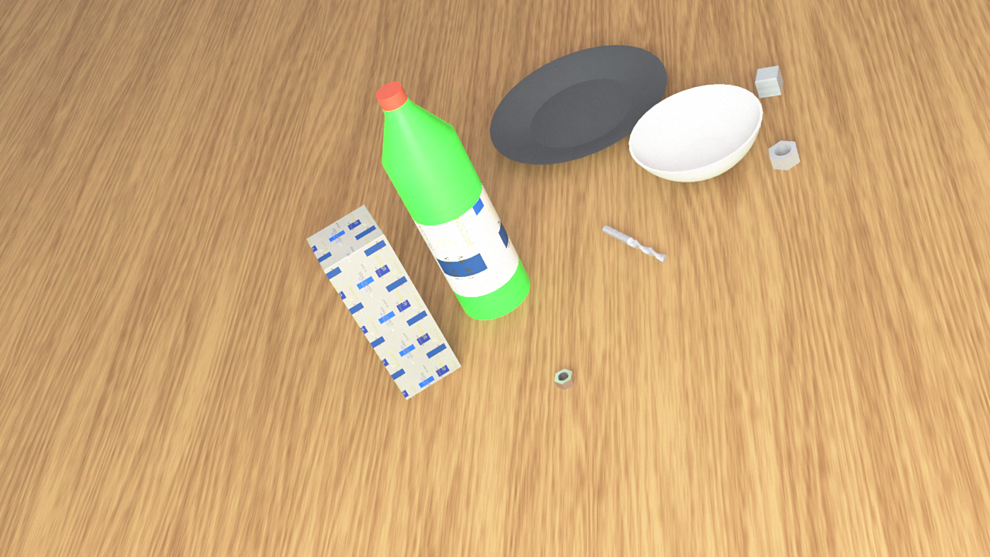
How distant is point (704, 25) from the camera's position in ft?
5.856

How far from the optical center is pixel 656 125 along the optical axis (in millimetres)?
1606

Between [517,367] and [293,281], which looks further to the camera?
[293,281]

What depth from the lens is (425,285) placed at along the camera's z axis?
160.2cm

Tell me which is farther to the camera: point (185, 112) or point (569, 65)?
point (185, 112)

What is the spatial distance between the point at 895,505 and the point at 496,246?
53.8 cm

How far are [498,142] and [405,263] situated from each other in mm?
220

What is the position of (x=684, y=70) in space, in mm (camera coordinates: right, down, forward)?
(257, -281, 1726)

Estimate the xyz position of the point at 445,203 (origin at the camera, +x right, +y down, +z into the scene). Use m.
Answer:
(-0.054, -0.082, 1.395)

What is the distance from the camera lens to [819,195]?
4.756ft

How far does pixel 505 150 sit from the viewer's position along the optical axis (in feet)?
5.620

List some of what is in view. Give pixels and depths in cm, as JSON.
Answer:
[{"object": "plate", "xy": [578, 104], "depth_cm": 175.5}, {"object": "bowl", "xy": [696, 133], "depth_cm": 160.6}]

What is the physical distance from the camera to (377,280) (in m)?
1.364

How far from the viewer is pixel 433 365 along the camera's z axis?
1452 mm

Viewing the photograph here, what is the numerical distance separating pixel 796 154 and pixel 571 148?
1.040 ft

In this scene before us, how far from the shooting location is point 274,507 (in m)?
1.420

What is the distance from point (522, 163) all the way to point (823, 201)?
0.437 m

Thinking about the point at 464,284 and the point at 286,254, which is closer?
the point at 464,284
